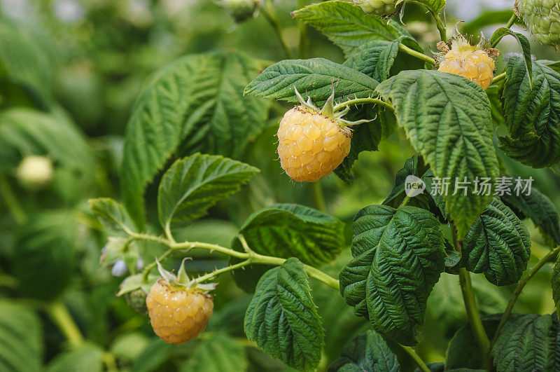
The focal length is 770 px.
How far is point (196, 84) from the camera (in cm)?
31.6
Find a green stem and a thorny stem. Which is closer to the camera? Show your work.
Green stem: pixel (362, 102), depth ≈ 19.9 cm
Thorny stem: pixel (233, 253), depth ≈ 23.0 cm
Depths: 19.9 < 23.0
Closer to the camera: green stem
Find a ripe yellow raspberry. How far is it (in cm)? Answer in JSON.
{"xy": [313, 140], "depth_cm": 19.5}
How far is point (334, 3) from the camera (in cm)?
22.9
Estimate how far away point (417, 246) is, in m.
0.19
